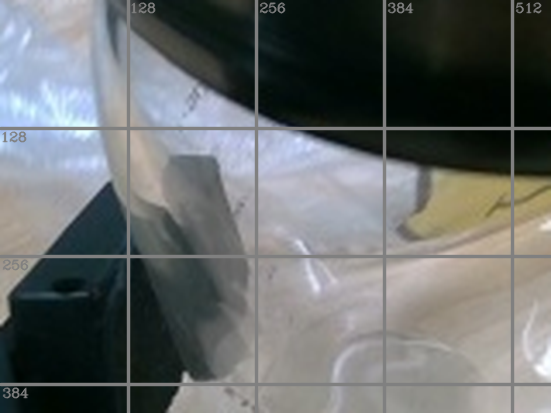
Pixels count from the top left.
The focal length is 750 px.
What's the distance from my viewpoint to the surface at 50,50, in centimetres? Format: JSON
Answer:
{"estimate_cm": 14.1}
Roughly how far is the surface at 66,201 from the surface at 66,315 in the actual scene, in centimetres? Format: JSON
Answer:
{"estimate_cm": 15.4}
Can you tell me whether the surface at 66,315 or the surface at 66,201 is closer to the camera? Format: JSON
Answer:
{"estimate": "surface at 66,315"}
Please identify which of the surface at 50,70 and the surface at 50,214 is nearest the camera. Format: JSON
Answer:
{"estimate": "surface at 50,70"}
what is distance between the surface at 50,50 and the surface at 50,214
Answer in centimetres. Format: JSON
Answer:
{"estimate_cm": 9.6}
